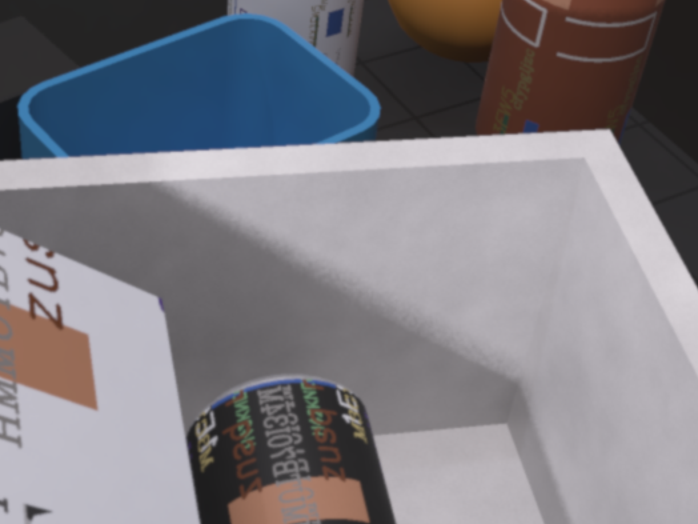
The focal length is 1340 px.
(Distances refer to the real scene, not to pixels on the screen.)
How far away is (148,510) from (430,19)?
34.7cm

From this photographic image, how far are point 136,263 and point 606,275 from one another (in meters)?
0.131

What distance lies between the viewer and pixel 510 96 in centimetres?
54.1

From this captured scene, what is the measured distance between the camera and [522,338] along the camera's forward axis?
43.2 cm

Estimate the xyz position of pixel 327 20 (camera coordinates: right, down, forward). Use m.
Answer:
(-0.009, -0.096, 0.536)

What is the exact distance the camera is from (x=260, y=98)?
0.537 meters

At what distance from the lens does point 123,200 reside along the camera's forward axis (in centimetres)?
35.8

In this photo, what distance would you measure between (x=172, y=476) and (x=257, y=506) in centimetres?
4.5

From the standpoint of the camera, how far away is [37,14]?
2.033 m

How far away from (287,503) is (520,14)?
0.830 feet

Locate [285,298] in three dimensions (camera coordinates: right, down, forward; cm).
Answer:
(-1.9, 1.1, 39.7)

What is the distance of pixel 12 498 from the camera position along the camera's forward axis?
25.8cm

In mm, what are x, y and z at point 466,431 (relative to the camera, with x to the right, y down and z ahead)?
(40, 57, 458)

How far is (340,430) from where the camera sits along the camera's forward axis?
1.172 feet

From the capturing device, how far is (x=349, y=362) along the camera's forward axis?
0.423 m

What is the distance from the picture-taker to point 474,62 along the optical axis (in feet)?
2.000
